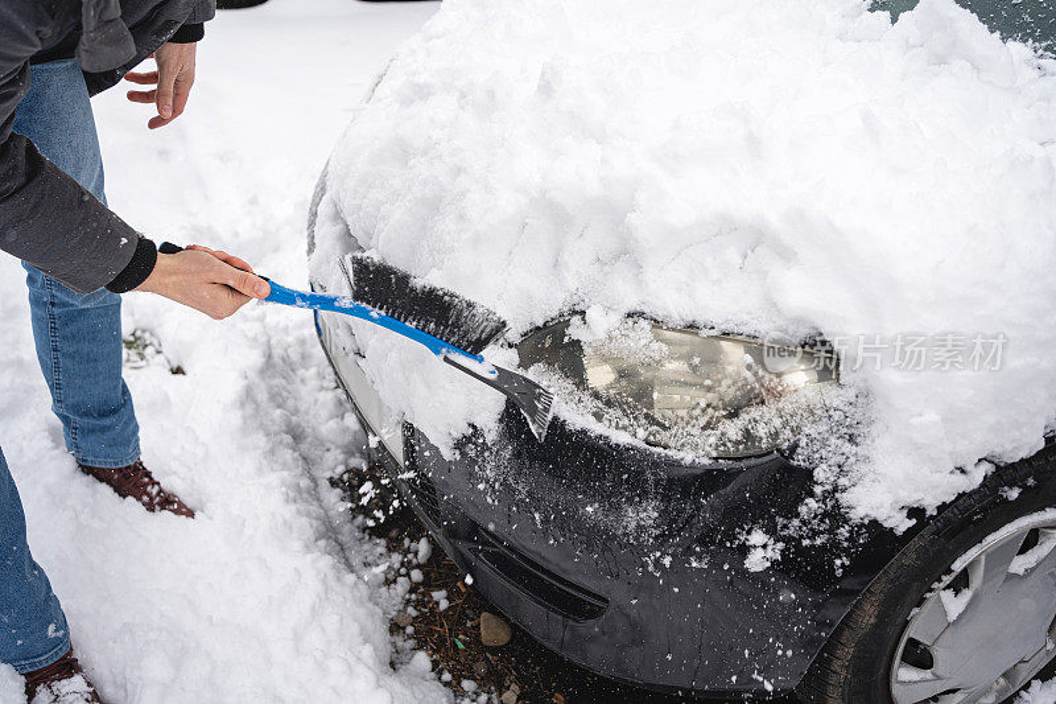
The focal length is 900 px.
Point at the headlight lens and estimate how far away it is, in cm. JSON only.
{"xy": [684, 385], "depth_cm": 114.7}
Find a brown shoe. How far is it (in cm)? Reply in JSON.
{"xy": [139, 488], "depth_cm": 161.0}
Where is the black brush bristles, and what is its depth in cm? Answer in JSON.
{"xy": [423, 304], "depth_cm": 126.4}
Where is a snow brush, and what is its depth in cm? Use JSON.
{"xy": [423, 321], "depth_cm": 125.8}
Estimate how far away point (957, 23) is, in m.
1.35
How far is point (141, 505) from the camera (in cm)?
161.0
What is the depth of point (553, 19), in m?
1.51
